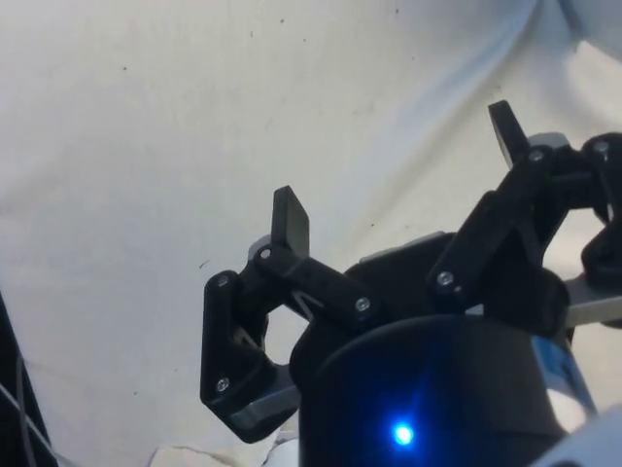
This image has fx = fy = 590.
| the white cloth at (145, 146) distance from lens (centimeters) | 57 |
